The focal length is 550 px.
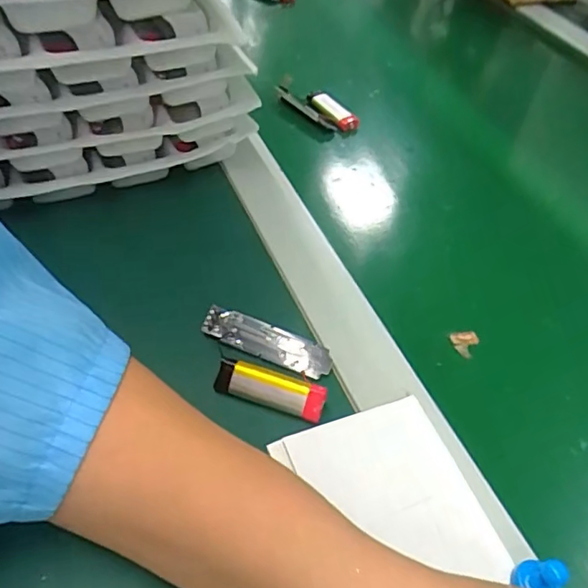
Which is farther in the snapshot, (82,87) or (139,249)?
(139,249)

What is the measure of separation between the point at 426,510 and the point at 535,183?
0.83m

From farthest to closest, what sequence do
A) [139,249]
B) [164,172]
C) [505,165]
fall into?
[505,165] → [139,249] → [164,172]

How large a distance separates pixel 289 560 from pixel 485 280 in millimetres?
1030

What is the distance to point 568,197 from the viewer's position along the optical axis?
94.5cm

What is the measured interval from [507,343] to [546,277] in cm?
16.8

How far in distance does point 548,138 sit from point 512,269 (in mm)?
292

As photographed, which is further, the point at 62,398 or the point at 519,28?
the point at 519,28

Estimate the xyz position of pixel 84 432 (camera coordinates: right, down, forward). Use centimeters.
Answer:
(-7.1, 4.7, 18.9)

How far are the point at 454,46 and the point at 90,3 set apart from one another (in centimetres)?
64.0

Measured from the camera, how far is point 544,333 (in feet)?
3.62

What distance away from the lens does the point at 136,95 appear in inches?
12.58

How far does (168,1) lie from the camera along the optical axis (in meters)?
0.29

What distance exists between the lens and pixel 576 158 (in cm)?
88.2

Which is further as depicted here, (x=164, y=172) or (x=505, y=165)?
(x=505, y=165)

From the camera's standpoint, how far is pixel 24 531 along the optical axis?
0.696 ft

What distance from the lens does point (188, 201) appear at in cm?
42.2

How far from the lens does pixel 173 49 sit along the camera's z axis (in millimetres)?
307

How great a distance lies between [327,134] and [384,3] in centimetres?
56.0

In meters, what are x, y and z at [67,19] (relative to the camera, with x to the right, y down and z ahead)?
(-0.114, -0.139, 0.281)

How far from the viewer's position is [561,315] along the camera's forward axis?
3.521 ft

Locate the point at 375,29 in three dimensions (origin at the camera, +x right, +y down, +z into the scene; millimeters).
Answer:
(140, -454, 954)

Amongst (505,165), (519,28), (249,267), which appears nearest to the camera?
(249,267)
